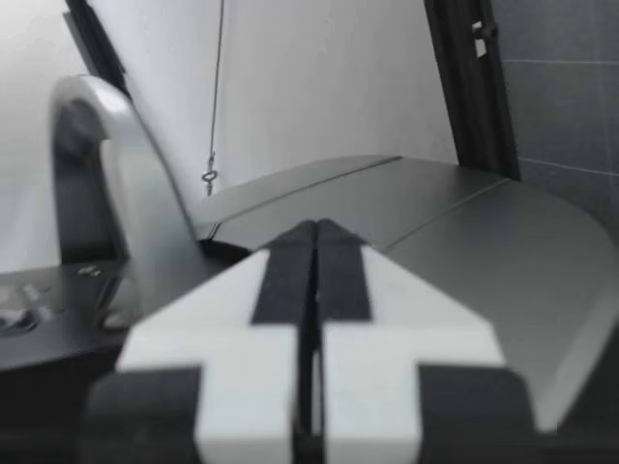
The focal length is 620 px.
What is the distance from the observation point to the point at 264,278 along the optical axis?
0.087 metres

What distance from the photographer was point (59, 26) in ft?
2.575

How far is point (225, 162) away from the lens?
60.9 centimetres

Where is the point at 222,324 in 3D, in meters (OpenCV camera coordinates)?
(-0.010, 0.010, 0.074)

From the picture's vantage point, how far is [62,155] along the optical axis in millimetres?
218

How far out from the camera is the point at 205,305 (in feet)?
0.261

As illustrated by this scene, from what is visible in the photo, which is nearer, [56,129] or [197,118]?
[56,129]

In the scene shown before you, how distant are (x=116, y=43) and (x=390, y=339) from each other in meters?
0.675

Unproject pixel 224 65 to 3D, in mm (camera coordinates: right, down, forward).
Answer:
(-70, -151, 528)

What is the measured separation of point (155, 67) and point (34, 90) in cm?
25.9

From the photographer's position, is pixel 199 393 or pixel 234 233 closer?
pixel 199 393

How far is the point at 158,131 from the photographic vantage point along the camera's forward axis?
69.9 cm

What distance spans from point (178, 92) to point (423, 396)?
1.954 ft

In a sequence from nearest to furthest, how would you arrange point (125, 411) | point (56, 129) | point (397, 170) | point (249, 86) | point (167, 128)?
point (125, 411) < point (56, 129) < point (397, 170) < point (249, 86) < point (167, 128)

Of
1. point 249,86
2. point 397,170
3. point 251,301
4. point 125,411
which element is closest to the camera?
point 125,411

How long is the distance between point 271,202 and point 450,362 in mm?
222

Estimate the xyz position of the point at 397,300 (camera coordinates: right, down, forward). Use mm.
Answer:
(12, 8, 79)

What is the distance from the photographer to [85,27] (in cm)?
68.6

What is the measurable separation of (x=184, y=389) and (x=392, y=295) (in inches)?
1.22

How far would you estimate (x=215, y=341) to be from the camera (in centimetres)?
7.0

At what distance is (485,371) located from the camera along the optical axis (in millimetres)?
64

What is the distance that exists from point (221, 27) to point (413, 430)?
19.61 inches

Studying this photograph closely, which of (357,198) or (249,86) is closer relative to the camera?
(357,198)
